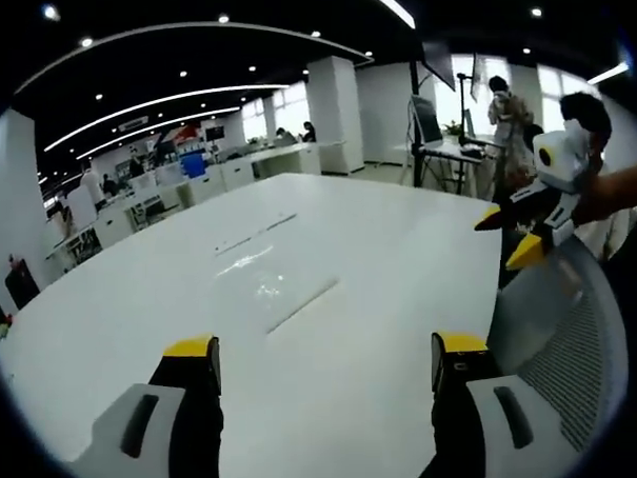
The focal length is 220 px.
For the point at (380,342) versus the point at (479,287), closer to the camera is the point at (380,342).
From the lens, the point at (431,310) is about 30.0 centimetres away.
Looking at the point at (366,158) and the point at (240,353), the camera sits closer to the point at (240,353).
